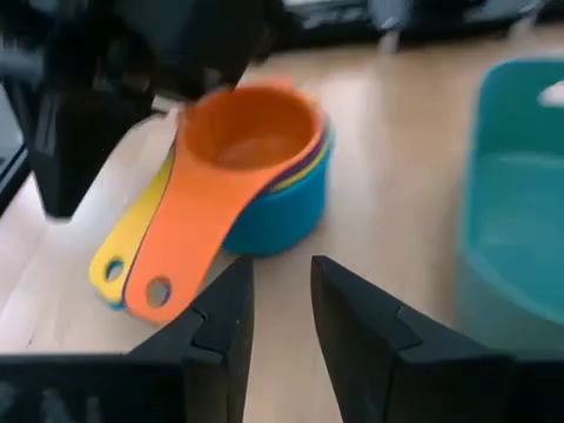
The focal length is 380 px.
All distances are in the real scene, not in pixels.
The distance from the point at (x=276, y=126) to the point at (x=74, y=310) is 15.5 centimeters.
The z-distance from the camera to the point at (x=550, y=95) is 21.9 centimeters.
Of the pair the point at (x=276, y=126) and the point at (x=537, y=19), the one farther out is the point at (x=537, y=19).
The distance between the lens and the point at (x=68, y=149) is 16.9 centimeters.
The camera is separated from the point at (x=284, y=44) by 36.9 centimeters.
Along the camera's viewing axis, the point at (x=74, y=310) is 19.9 centimeters out.
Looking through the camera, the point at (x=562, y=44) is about 32.3 centimeters away.
